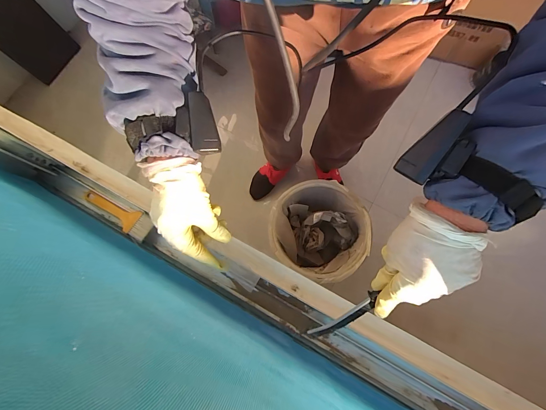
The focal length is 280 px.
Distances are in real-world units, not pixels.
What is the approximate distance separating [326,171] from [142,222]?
682 millimetres

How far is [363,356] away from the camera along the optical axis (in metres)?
0.411

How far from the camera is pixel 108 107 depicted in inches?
12.26

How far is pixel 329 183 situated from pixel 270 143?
0.727 feet

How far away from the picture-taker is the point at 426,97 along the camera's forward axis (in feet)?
3.700

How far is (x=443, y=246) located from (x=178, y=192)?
0.931ft

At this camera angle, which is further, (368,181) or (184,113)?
(368,181)

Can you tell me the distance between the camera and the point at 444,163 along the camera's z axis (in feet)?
0.788

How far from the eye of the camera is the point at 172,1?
0.301 meters

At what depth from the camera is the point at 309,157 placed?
1.001 metres

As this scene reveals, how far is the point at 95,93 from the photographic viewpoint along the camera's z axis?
4.096 ft

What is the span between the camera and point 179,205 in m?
0.330

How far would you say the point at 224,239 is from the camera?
0.367 metres

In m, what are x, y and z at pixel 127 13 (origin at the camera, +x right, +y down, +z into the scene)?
(-0.151, -0.199, 0.287)

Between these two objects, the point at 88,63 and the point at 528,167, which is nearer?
the point at 528,167

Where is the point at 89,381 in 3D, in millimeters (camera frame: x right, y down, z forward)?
(-344, 330, 517)

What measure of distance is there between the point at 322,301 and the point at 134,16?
17.62 inches

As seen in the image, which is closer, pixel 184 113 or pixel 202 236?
pixel 184 113

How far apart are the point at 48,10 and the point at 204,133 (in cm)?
127.7

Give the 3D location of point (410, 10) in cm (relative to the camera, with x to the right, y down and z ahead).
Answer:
(21.2, -30.1, 42.6)

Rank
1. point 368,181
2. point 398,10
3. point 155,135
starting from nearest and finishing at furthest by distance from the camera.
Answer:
1. point 155,135
2. point 398,10
3. point 368,181

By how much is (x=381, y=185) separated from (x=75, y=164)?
1.011 m

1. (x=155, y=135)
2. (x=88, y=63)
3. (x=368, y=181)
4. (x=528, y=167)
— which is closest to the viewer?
(x=528, y=167)
